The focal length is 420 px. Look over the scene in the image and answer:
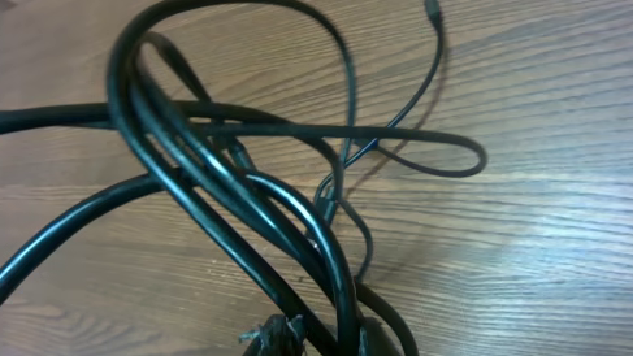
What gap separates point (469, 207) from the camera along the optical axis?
310 millimetres

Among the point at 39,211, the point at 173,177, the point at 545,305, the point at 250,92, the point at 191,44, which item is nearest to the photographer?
the point at 173,177

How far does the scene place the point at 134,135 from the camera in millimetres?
98

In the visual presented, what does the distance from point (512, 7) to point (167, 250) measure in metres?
0.410

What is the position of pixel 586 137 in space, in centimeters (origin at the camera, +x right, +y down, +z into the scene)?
(18.5, -2.8, 28.0)

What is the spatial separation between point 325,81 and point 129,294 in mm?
324

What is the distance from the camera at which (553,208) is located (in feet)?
0.921

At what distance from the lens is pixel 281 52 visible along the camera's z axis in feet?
1.471

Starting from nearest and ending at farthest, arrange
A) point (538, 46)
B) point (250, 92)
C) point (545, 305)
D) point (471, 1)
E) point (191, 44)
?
point (545, 305) → point (538, 46) → point (471, 1) → point (250, 92) → point (191, 44)

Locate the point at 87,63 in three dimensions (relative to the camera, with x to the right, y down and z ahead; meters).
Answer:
(-0.350, -0.176, 0.658)

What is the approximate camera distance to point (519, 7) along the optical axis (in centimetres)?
32.6

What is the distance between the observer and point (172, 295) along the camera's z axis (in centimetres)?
44.7

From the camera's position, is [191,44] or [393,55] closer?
[393,55]

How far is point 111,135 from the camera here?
57.7cm

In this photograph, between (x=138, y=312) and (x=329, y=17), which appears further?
(x=138, y=312)

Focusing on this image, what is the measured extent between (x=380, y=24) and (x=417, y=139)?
0.124m

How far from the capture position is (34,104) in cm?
71.7

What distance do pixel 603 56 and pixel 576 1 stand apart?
5.0 cm

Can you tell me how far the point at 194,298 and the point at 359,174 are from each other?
214 millimetres

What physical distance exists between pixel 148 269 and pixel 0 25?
732mm

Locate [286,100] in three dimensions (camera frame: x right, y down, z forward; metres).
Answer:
(-0.030, -0.078, 0.429)

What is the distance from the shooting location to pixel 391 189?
347 mm

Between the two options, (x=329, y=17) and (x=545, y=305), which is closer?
(x=545, y=305)
